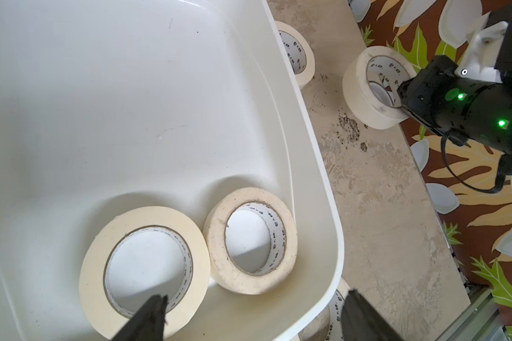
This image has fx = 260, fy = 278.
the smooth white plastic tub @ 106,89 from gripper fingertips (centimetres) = 32
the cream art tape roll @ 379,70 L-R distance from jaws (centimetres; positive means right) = 19
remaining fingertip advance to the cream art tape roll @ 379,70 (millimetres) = 369
